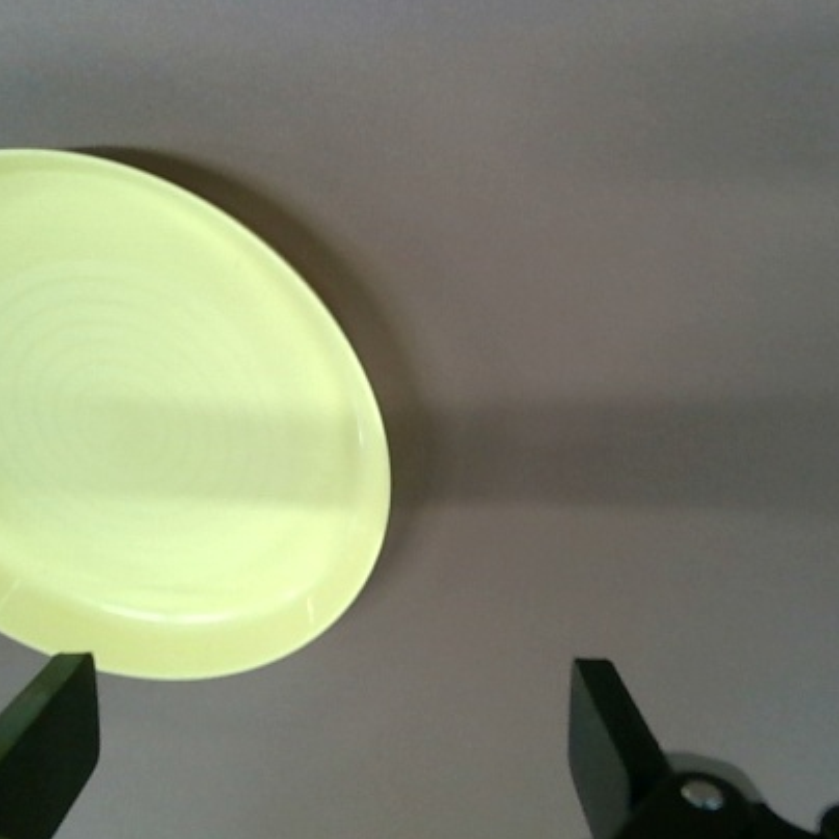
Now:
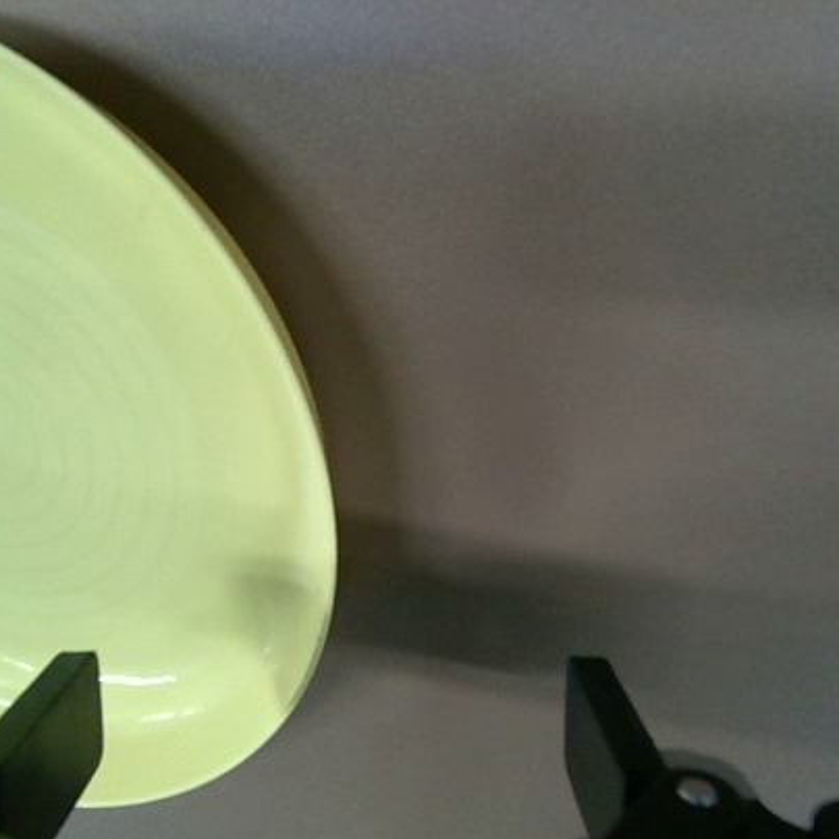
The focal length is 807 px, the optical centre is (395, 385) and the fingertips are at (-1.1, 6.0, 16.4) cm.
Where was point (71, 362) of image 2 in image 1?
[186, 361]
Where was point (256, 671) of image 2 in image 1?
[336, 558]
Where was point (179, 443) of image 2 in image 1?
[268, 402]
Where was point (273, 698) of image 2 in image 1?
[351, 573]
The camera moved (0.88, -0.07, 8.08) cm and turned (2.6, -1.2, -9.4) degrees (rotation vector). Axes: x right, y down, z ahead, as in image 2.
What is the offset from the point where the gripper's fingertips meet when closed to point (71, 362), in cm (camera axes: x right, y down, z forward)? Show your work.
Same point in image 1: (186, 361)
Lens distortion: small
Without the rotation = (186, 361) rotated by (-2.6, 1.2, 9.4) degrees = (208, 365)
Disparity in x = 208 - 71 = 137 px
Pixels from centre = 208 - 395 = -187 px
Depth = (focal length · move right - pixels from centre · move ahead) / disparity = (807 · 0.88 - (-187) · 8.08) / 137 = (710.16 - (-1510.96)) / 137 = 2221.12 / 137 = 16.2 cm
Right of the camera = (x - centre x) · depth / focal length = (71 - 395) · 16.2 / 807 = -6.5 cm
Down from the camera = (y - centre y) · depth / focal length = (362 - 385) · 16.2 / 807 = -0.5 cm
Offset = (right, down, depth) - fingertips = (-6.5, -0.5, 16.2) - (-1.1, 6.0, 16.4) = (-5.4, -6.5, -0.2) cm
If I closed now, would that point be between the fingertips? no
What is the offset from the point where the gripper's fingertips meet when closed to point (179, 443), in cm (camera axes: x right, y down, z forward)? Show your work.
Same point in image 1: (268, 402)
Lens distortion: small
Without the rotation = (268, 402) rotated by (-2.6, 1.2, 9.4) degrees = (281, 419)
Disparity in x = 281 - 179 = 102 px
Pixels from centre = 281 - 395 = -114 px
Depth = (focal length · move right - pixels from centre · move ahead) / disparity = (807 · 0.88 - (-114) · 8.08) / 102 = (710.16 - (-921.12)) / 102 = 1631.28 / 102 = 16.0 cm
Right of the camera = (x - centre x) · depth / focal length = (179 - 395) · 16.0 / 807 = -4.3 cm
Down from the camera = (y - centre y) · depth / focal length = (443 - 385) · 16.0 / 807 = 1.1 cm
Offset = (right, down, depth) - fingertips = (-4.3, 1.1, 16.0) - (-1.1, 6.0, 16.4) = (-3.2, -4.9, -0.4) cm
If I closed now, would that point be between the fingertips? no
